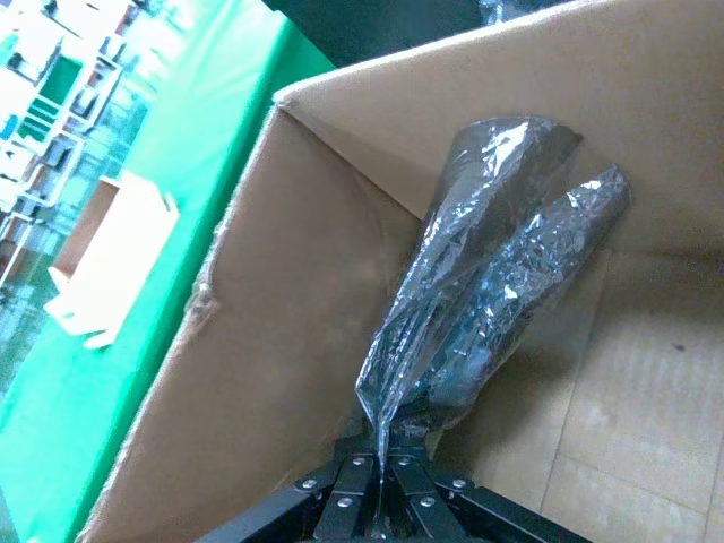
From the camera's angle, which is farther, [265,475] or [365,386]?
[265,475]

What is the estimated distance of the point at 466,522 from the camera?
0.441ft

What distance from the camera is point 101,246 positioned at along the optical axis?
737 mm

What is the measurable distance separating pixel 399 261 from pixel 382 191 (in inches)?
2.01

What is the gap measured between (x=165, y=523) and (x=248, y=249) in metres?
0.137

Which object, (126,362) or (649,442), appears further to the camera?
(126,362)

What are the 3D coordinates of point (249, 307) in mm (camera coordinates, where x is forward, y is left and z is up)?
(232, 57, -20)

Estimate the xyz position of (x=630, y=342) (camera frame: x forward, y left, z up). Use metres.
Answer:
(0.235, -0.145, -0.039)

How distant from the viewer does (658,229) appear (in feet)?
0.716

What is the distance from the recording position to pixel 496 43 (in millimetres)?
151

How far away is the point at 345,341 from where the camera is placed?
28.3 centimetres

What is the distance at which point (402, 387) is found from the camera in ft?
0.589

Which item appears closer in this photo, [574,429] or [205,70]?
[574,429]

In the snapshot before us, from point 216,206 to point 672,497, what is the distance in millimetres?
560

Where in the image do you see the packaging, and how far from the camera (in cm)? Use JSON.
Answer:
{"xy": [487, 272], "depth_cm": 19.2}

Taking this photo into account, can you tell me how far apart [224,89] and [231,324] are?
0.643 metres

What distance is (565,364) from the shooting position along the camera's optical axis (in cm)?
25.3

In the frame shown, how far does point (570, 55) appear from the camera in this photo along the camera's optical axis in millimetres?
144
